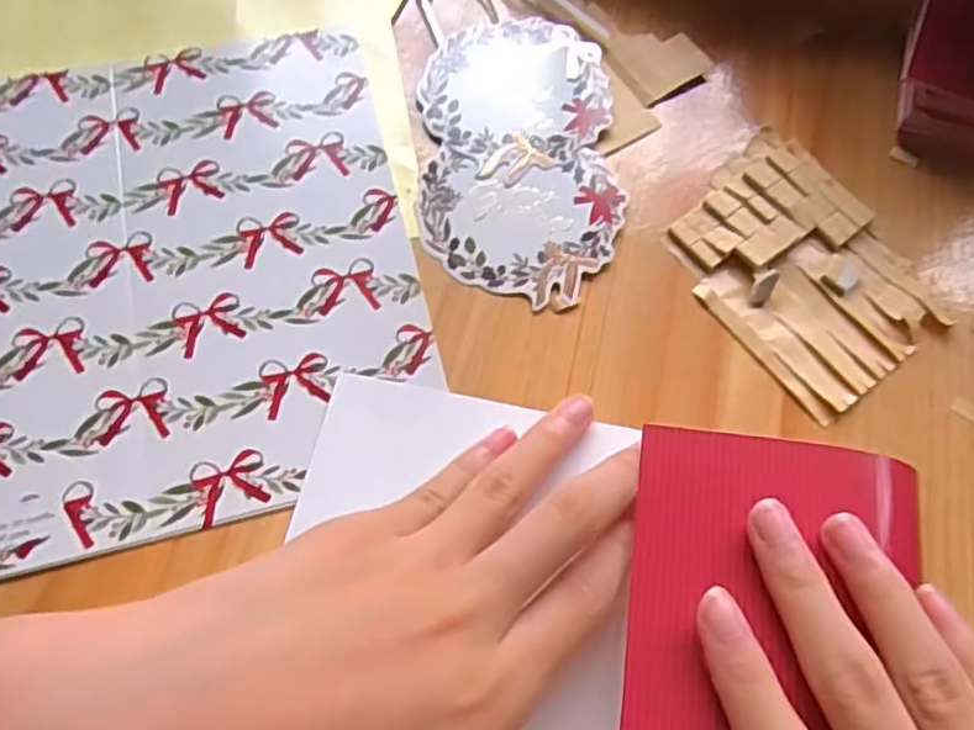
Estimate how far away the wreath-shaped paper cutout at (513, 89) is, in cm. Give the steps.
Edges: (415, 89), (610, 91)
Real span ≈ 7.0 cm
Apparent span = √((610 − 415)² + (91 − 89)²) = 195 px
Focal length ≈ 730 px
Depth = focal length × real span / apparent span = 730 × 7.0 / 195 = 26.2 cm
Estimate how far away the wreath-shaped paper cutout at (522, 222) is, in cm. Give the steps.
Edges: (417, 219), (624, 219)
Real span ≈ 6.9 cm
Apparent span = 624 − 417 = 207 px
Depth = focal length × real span / apparent span = 730 × 6.9 / 207 = 24.3 cm
